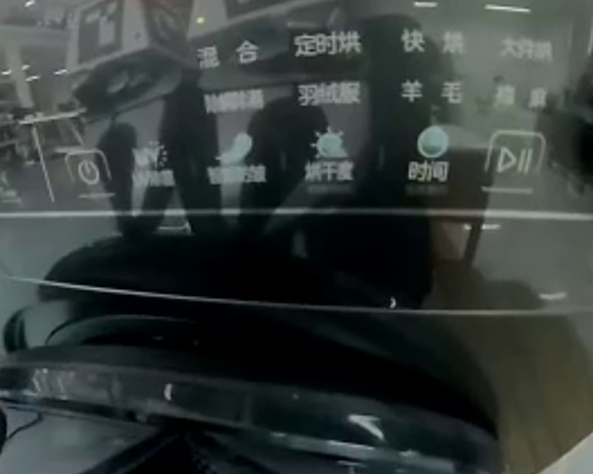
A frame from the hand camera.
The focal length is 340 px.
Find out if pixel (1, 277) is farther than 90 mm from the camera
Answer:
yes
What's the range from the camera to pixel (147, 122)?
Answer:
9.6 cm
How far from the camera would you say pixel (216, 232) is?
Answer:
11.7 cm
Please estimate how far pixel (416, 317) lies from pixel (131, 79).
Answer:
13.0 cm
